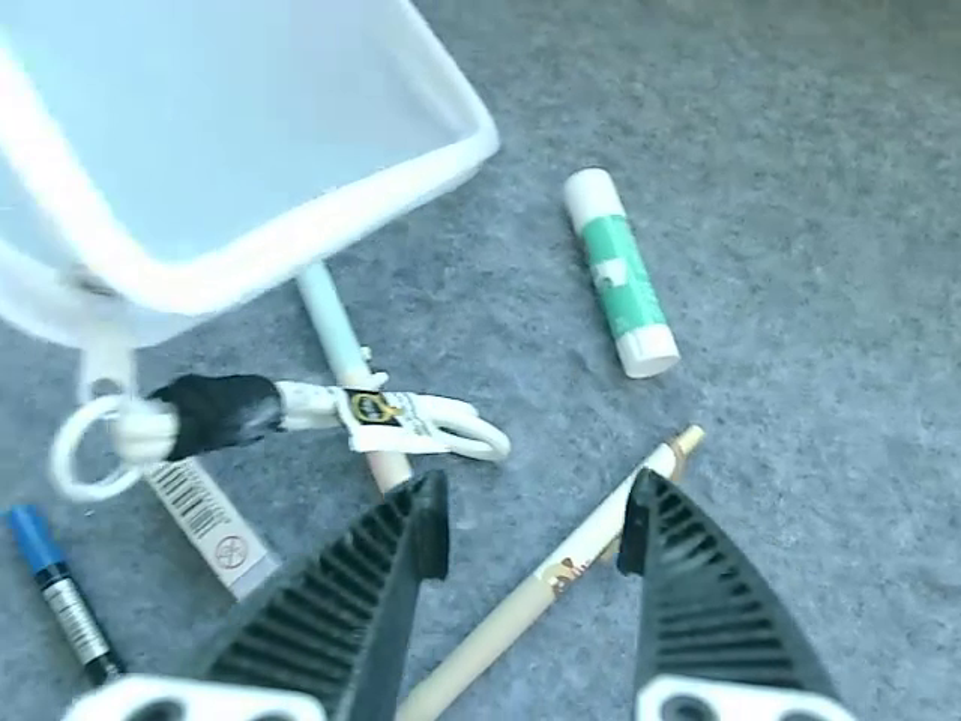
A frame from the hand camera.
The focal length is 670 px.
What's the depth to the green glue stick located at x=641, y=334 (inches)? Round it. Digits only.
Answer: 10
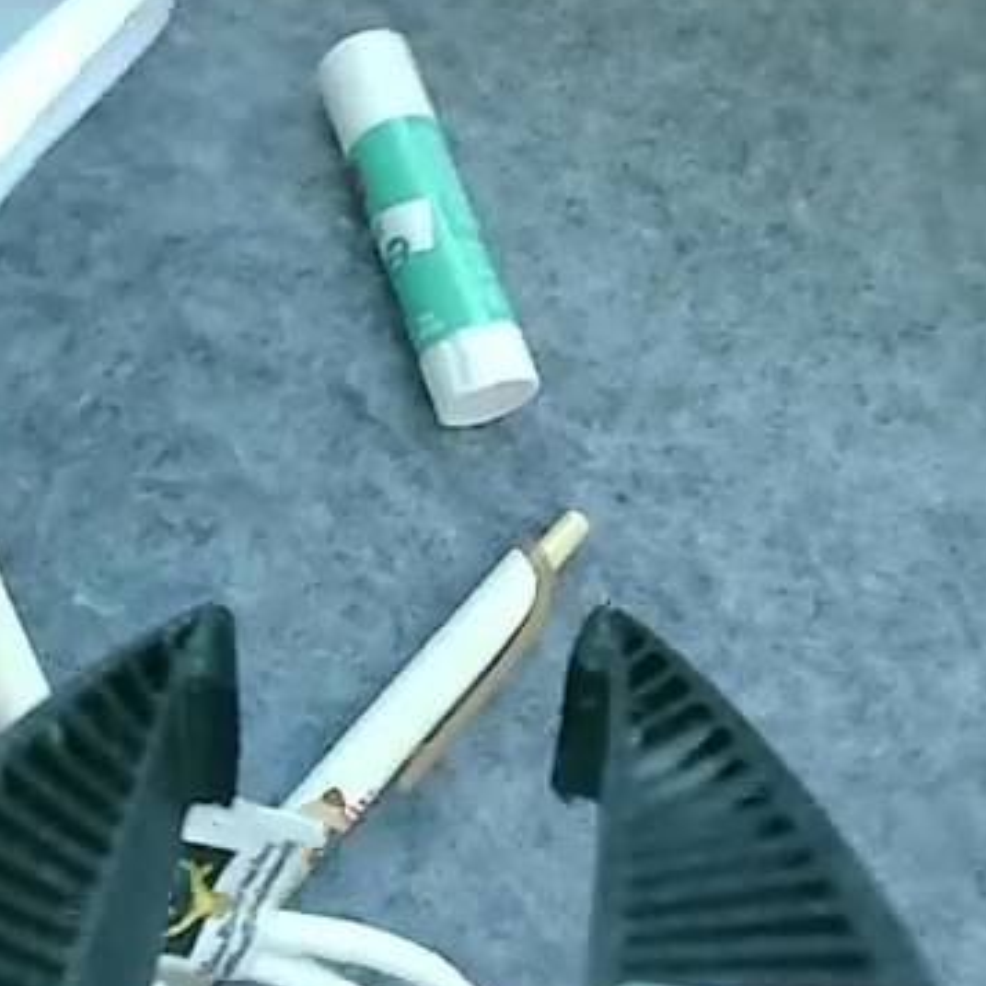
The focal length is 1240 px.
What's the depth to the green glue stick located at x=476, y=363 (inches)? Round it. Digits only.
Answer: 9
